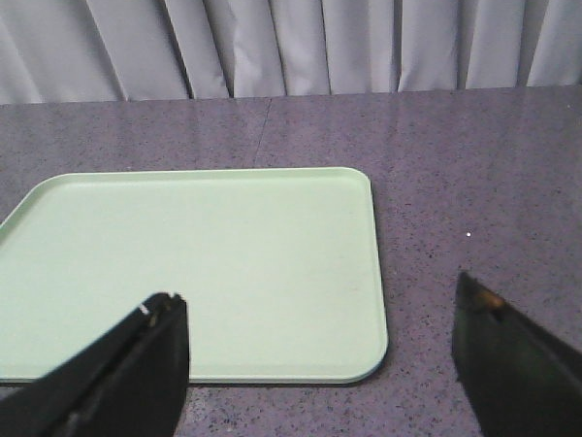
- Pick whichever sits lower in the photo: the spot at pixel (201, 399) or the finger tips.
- The spot at pixel (201, 399).
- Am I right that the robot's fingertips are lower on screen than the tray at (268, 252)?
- Yes.
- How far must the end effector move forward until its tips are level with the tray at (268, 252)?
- Approximately 297 millimetres.
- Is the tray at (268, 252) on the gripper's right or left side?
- Left.
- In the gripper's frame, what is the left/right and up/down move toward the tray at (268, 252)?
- Left: 41 millimetres, down: 136 millimetres.
